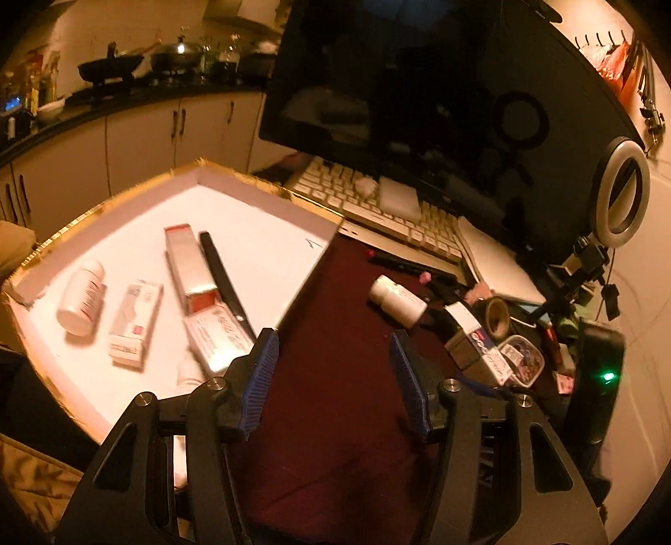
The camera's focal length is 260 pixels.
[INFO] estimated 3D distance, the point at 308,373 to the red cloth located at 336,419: 44 millimetres
